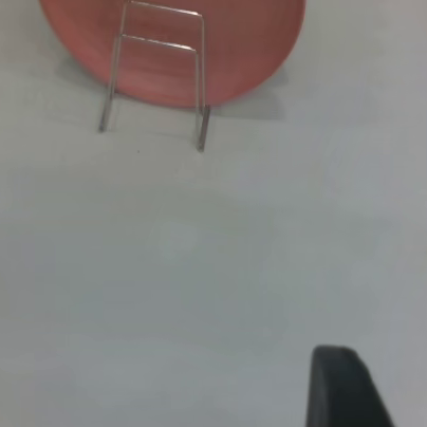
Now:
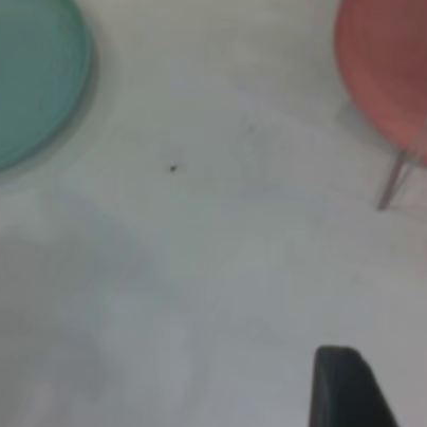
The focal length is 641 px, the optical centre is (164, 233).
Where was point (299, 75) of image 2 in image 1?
[20, 44]
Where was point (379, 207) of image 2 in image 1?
[100, 130]
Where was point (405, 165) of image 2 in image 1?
[114, 100]
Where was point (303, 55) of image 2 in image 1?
[21, 29]
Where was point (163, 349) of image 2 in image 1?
out of view
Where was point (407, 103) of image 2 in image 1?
[105, 49]
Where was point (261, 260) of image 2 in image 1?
[10, 182]
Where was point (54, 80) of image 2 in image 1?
out of view
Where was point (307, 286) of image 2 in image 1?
[51, 195]
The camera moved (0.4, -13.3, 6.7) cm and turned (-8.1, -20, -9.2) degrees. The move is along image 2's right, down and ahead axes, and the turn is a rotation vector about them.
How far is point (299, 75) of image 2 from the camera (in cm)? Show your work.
Match in image 1: (20, 44)
Lens distortion: small
With the camera's turn undone = (20, 44) rotated by (8.1, 20, 9.2) degrees = (286, -61)
Parallax in y = -61 − 75 = -136 px
Pixels from centre = -61 − 233 = -294 px
Depth = (focal length × move down − pixels from centre × move ahead) ÷ parallax = (641 × (-13.3) − (-294) × 6.7) ÷ (-136) = (-8525.3 − (-1969.8)) ÷ (-136) = -6555.5 ÷ (-136) = 48.2 cm
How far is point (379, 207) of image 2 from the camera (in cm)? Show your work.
Match in image 1: (100, 130)
Lens distortion: small
With the camera's turn undone = (100, 130) rotated by (8.1, 20, 9.2) degrees = (355, 38)
Parallax in y = 38 − 207 = -169 px
Pixels from centre = 38 − 233 = -195 px
Depth = (focal length × move down − pixels from centre × move ahead) ÷ parallax = (641 × (-13.3) − (-195) × 6.7) ÷ (-169) = (-8525.3 − (-1306.5)) ÷ (-169) = -7218.8 ÷ (-169) = 42.7 cm
